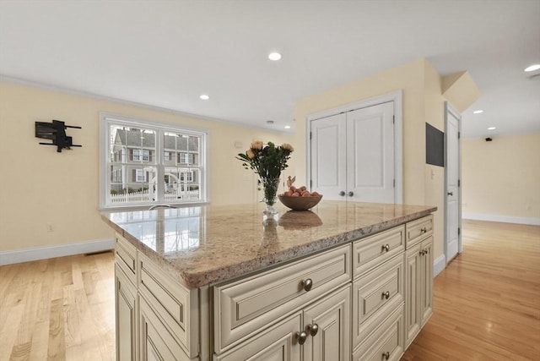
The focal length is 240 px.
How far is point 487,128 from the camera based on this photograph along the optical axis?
6.01 m

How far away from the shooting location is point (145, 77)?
3188 mm

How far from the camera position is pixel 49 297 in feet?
7.64

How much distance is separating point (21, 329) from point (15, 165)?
2527 mm

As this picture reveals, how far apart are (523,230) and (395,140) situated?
5224 mm

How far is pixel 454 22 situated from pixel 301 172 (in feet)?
8.42

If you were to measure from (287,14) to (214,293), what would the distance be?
7.19 ft

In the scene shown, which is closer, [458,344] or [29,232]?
[458,344]

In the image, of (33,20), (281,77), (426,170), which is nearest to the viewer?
(33,20)

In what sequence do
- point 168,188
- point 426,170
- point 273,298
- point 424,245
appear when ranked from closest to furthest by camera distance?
1. point 273,298
2. point 424,245
3. point 426,170
4. point 168,188

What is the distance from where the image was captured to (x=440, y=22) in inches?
82.5

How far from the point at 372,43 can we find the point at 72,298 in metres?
3.80

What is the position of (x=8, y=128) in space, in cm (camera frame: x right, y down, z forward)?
(-347, -69, 324)

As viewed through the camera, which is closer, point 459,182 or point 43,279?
point 43,279

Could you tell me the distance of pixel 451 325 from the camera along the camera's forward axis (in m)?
1.91

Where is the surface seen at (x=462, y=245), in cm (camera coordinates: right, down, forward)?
(334, 113, 424)

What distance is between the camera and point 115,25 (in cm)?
214

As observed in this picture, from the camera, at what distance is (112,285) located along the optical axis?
103 inches

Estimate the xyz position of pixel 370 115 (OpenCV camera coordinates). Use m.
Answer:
(1.30, -0.84, 3.17)

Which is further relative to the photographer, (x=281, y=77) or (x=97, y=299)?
(x=281, y=77)

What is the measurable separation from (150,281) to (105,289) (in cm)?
229

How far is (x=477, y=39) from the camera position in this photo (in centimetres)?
232

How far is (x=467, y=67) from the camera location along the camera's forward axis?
2.84 metres
